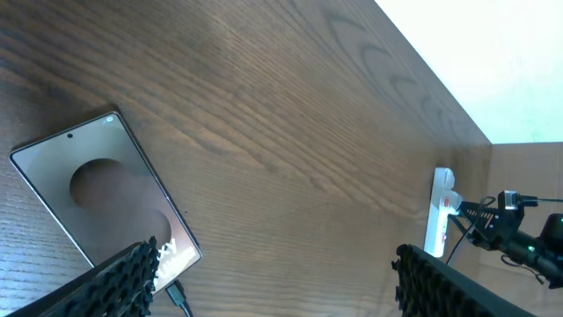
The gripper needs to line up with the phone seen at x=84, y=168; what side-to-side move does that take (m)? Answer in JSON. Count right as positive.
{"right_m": -0.16}

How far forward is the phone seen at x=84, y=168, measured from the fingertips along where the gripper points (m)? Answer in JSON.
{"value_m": 0.13}

